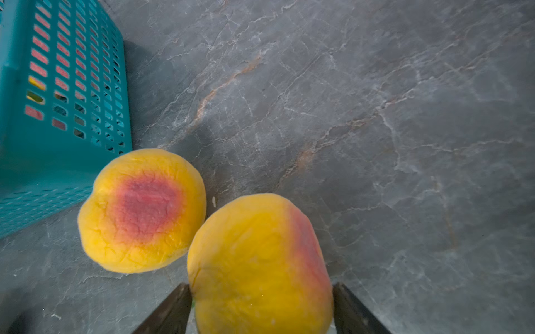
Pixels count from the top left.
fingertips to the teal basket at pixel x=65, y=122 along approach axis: 69 mm
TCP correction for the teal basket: left 141 mm; up 55 mm
